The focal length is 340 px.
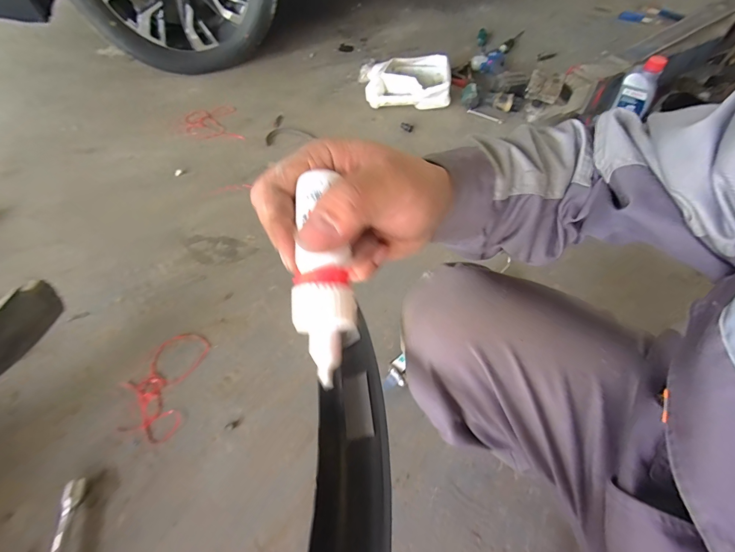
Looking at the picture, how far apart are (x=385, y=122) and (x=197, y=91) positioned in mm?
733

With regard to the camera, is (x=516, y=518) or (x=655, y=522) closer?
(x=655, y=522)

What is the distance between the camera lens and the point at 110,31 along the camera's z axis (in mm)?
1147

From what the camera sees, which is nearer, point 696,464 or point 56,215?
point 696,464

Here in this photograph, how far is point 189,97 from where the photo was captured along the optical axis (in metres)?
1.265

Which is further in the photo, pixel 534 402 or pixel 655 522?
pixel 534 402

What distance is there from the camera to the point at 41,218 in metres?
0.925

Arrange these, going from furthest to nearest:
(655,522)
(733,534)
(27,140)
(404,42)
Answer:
(404,42), (27,140), (655,522), (733,534)

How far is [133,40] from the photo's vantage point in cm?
118.9

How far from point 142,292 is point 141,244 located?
0.150 meters

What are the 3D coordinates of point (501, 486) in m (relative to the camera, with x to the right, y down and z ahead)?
(0.231, 0.363, 0.588)

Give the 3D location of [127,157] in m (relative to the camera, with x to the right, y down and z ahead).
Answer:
(-0.749, -0.370, 1.065)

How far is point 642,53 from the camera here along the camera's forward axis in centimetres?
106.3

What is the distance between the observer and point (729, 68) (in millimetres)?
1367

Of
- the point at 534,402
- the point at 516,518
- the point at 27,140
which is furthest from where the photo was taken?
the point at 27,140

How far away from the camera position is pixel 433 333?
1.009 ft

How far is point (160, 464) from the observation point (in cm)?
61.5

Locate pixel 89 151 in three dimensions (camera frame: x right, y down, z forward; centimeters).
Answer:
(-88.9, -39.8, 109.1)

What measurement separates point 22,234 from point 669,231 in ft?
4.245

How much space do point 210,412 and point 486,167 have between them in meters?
0.668

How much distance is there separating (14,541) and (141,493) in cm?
18.9

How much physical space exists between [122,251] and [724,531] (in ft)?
3.556

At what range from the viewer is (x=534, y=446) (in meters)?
0.315
